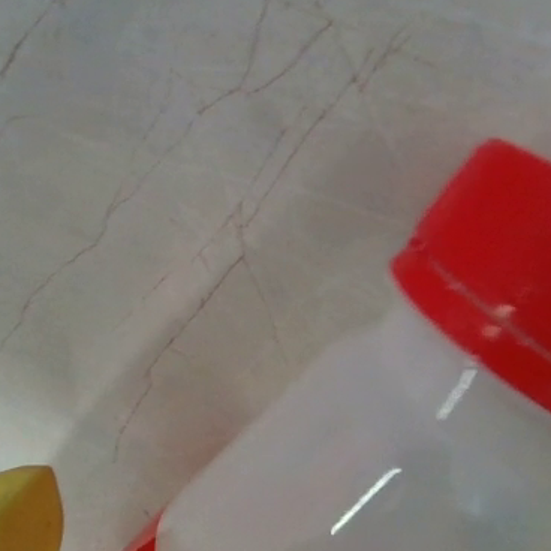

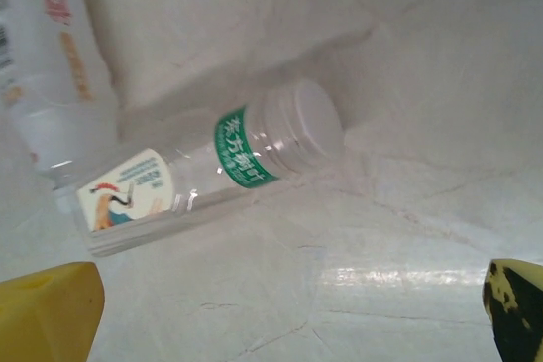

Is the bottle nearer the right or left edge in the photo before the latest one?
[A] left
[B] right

B

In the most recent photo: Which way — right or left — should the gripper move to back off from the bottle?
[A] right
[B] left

A

